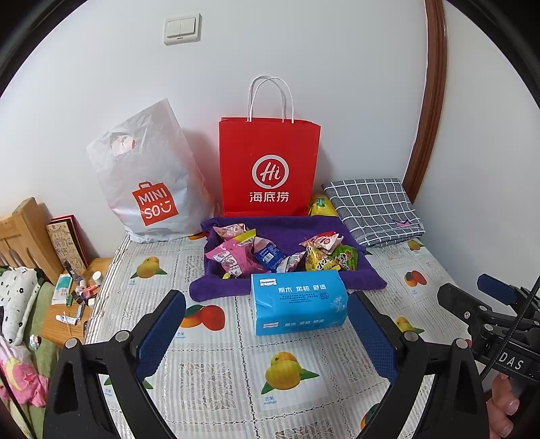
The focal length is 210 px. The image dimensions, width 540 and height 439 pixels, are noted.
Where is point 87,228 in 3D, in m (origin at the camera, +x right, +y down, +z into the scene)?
(-0.645, -0.023, 0.542)

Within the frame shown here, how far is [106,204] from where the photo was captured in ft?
1.693

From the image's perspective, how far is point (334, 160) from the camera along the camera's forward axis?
583 millimetres

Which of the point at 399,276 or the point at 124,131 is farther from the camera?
the point at 399,276

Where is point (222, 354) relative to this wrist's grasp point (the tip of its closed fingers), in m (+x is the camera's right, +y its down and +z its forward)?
(-0.067, 0.148, 0.143)

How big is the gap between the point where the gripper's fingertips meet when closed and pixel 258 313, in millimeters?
170

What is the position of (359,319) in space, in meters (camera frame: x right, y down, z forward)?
(0.048, 0.044, 0.093)

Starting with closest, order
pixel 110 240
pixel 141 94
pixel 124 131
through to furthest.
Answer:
1. pixel 124 131
2. pixel 141 94
3. pixel 110 240

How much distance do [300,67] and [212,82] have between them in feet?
0.740

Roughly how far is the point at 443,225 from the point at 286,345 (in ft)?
2.262

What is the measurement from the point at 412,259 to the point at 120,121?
0.879 metres

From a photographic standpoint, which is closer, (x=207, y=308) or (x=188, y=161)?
(x=207, y=308)

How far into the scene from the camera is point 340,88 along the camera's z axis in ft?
1.454

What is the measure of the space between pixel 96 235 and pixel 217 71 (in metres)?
0.669

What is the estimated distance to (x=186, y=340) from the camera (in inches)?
11.16

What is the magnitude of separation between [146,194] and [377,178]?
712 millimetres

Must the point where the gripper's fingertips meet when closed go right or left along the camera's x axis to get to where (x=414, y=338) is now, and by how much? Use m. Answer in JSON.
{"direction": "right", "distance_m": 0.061}

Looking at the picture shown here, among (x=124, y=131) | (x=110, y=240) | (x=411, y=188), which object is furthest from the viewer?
(x=411, y=188)

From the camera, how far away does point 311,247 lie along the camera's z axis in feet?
1.326

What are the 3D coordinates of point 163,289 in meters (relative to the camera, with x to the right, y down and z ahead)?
(-0.202, 0.107, 0.361)

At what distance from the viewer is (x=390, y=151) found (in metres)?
0.588

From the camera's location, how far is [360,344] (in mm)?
293

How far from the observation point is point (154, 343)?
2.72 inches

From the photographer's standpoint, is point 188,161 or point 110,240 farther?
point 110,240

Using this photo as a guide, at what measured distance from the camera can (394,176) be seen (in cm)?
65.6

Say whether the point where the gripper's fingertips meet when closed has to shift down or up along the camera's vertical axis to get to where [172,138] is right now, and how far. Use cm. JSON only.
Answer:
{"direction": "up", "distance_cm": 22.1}

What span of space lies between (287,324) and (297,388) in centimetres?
10.3
